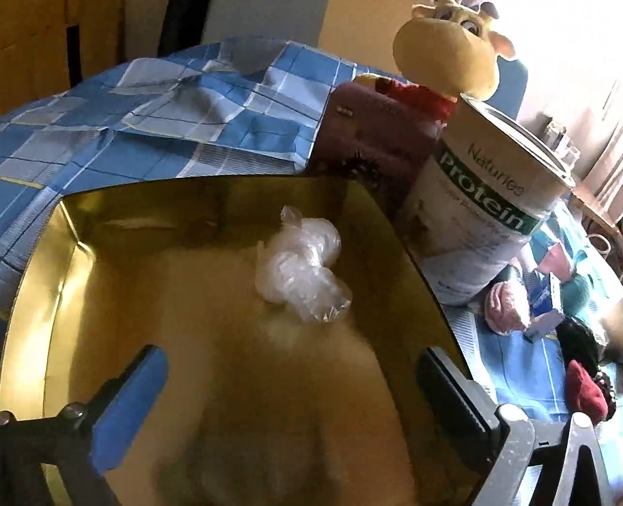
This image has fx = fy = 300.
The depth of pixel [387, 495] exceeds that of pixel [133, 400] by 69 millimetres.
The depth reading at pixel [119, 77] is 485 millimetres.
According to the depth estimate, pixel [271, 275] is 206 millimetres from the camera.
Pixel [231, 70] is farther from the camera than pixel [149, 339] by 376 millimetres.
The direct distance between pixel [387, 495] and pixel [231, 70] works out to 737 millimetres.
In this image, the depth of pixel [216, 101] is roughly 427 millimetres.
